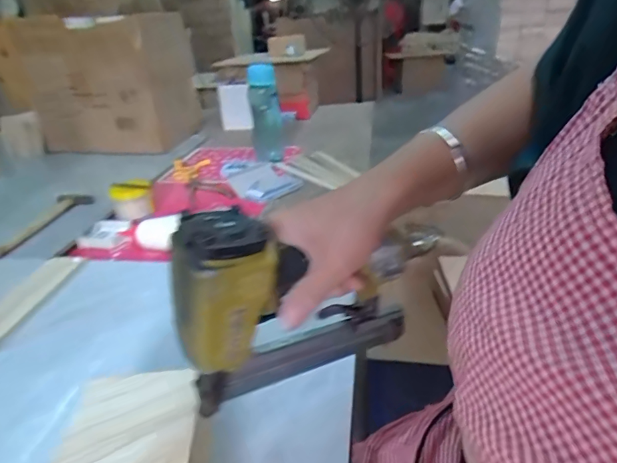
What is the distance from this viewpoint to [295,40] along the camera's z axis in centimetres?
158.0

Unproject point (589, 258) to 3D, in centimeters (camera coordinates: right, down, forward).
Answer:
(10.2, 1.0, 15.9)

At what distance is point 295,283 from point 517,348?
0.17 m

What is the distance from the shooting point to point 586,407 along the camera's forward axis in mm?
147

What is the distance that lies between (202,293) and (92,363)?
31.5 cm

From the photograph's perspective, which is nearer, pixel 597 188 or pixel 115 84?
pixel 597 188

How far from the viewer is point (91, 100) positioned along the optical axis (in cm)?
118.4

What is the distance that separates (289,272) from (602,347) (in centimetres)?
20.5

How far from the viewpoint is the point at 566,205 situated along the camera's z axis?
0.562 ft

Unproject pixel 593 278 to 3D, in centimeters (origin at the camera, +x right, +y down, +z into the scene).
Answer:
(10.3, 1.7, 15.9)

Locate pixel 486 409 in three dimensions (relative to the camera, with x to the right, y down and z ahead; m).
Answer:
(0.078, 0.078, 0.193)

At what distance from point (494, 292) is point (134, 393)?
1.000ft

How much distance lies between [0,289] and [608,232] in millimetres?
761

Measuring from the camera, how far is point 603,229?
154mm

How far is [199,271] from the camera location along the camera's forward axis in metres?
0.26

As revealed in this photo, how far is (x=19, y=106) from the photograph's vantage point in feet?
3.94

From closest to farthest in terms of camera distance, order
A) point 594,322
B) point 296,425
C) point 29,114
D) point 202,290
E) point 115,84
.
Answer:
point 594,322, point 202,290, point 296,425, point 115,84, point 29,114

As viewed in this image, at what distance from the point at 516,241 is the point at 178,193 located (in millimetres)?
918

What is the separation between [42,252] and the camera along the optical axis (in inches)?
28.65

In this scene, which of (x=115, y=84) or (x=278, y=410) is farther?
(x=115, y=84)

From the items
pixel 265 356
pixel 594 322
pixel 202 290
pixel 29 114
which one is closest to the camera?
pixel 594 322

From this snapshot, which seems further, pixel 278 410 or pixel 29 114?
pixel 29 114

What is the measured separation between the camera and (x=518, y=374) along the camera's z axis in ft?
0.57
